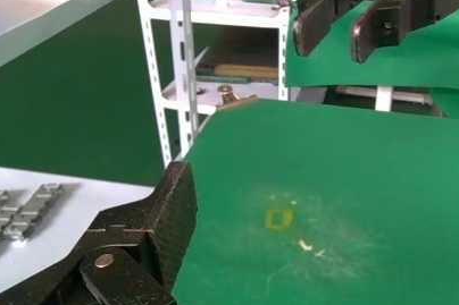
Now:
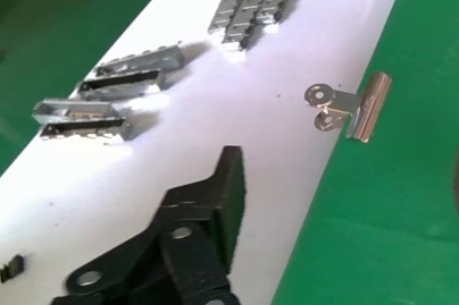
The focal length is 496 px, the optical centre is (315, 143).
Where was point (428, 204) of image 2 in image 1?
out of view
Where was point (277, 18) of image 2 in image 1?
[27, 235]
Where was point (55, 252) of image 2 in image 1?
out of view
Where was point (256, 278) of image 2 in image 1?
out of view
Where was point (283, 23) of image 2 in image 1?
[32, 240]
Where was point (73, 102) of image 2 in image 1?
out of view
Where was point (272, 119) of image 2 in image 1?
out of view
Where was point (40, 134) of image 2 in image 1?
out of view
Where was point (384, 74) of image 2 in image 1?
out of view
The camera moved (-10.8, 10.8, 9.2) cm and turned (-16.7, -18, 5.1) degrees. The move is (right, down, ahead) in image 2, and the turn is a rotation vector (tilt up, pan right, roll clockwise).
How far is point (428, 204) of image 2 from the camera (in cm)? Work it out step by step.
Same point in image 1: out of view, so can't triangulate
Depth ≈ 31.6 cm
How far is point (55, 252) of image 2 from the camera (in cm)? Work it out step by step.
Same point in image 1: out of view, so can't triangulate
Depth ≈ 50.7 cm
